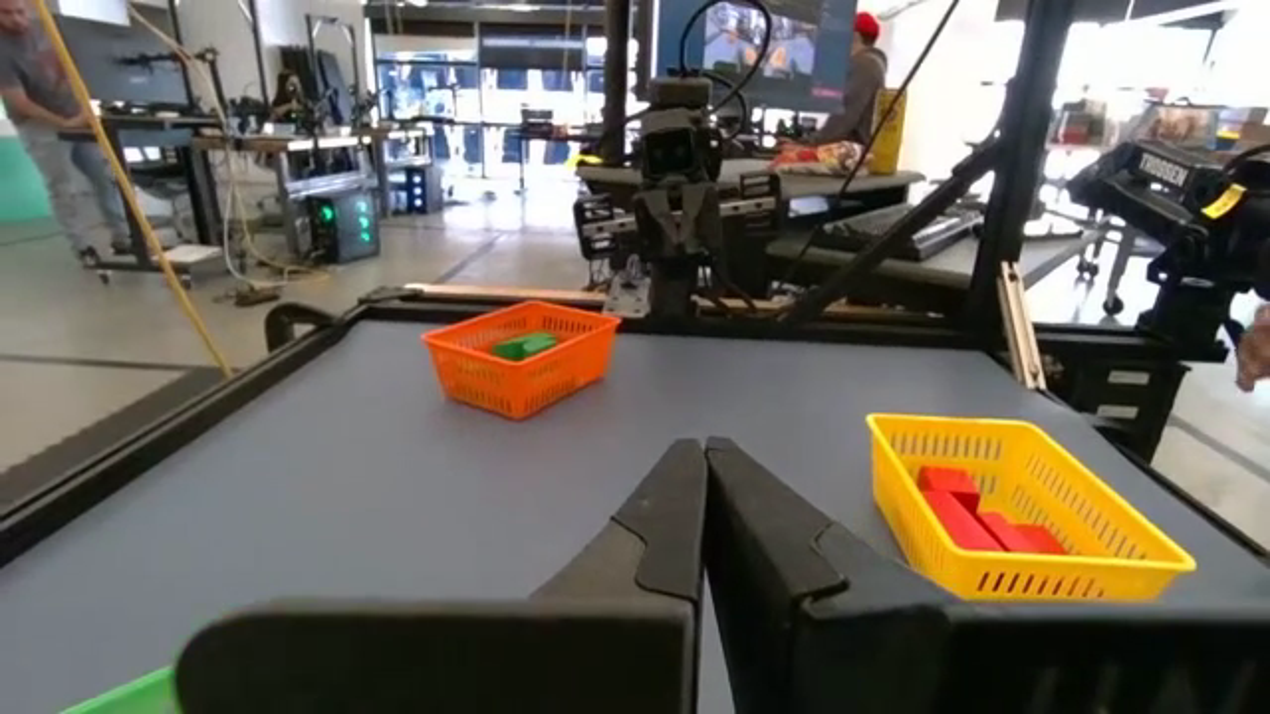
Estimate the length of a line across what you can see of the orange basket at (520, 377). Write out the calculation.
Real size ≈ 16.2 cm
Opposite edges: (441, 386), (615, 331)
Size in the image = √((615 - 441)² + (386 - 331)²) = 182 px
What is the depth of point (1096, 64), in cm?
360.7
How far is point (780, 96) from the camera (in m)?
1.362
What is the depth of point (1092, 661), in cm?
3.5
